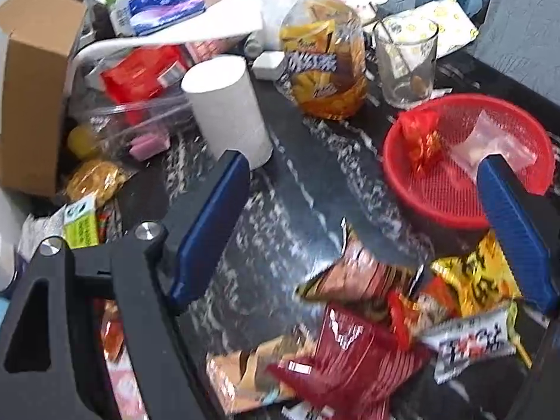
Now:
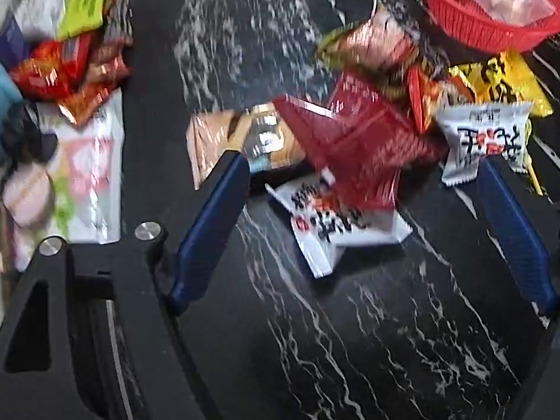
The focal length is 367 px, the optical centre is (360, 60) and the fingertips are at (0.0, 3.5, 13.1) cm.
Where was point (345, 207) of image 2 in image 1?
out of view
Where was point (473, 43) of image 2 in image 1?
[454, 226]
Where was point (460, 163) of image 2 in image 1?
[447, 364]
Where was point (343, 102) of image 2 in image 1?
[328, 355]
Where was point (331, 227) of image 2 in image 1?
out of view
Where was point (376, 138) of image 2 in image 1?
[361, 383]
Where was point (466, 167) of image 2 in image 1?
[453, 366]
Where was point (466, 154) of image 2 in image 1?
[449, 362]
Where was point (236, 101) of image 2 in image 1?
[240, 330]
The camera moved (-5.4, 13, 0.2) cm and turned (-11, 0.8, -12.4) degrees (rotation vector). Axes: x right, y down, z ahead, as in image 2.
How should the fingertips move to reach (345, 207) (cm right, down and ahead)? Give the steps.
In image 1: out of view, so can't triangulate
Estimated depth ≈ 20.9 cm
Right of the camera ≈ -0.9 cm
Down from the camera ≈ 8.9 cm
From the fingertips = (right, down, depth) - fingertips = (-0.9, 8.9, 20.9) - (0.0, 3.5, 13.1) = (-0.9, 5.4, 7.8) cm
Is that point where the fingertips would close? no
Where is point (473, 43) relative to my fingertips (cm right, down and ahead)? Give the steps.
In image 1: (454, 226)
Lens distortion: too large to triangulate
Estimated depth ≈ 34.8 cm
Right of the camera ≈ 11.1 cm
Down from the camera ≈ -1.7 cm
From the fingertips = (right, down, depth) - fingertips = (11.1, -1.7, 34.8) - (0.0, 3.5, 13.1) = (11.1, -5.2, 21.7) cm
Is that point where the fingertips would close? no
